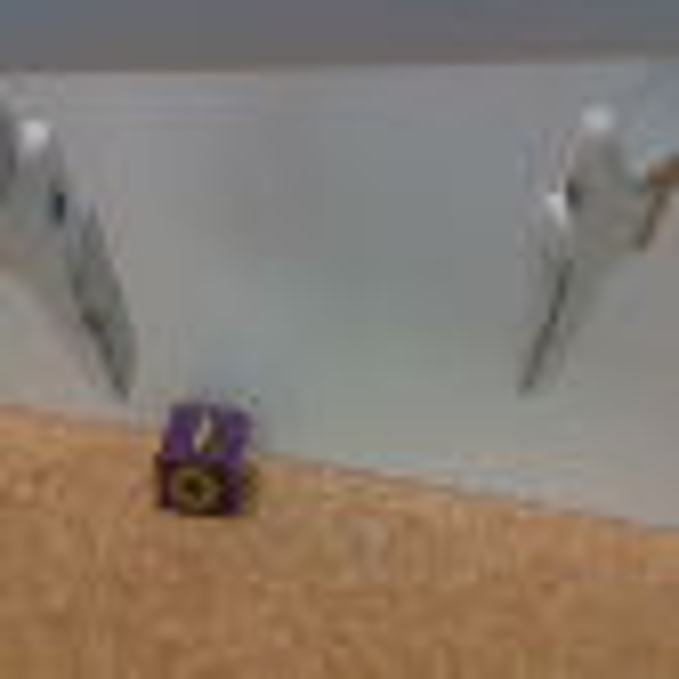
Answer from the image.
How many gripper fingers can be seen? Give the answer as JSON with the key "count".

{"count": 2}

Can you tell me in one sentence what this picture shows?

A blurry close-up shows two pale gripper fingers open above a small purple cube with yellow markings, which sits where a grey surface meets a speckled tan one.

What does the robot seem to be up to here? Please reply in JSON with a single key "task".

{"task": "probably reaching to pick up, or having just released, a small cube"}

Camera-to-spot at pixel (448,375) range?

39.4 cm.

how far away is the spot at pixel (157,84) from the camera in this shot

34.0 cm.

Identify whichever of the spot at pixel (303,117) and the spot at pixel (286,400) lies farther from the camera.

The spot at pixel (286,400).

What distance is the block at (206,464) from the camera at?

37.5 cm.

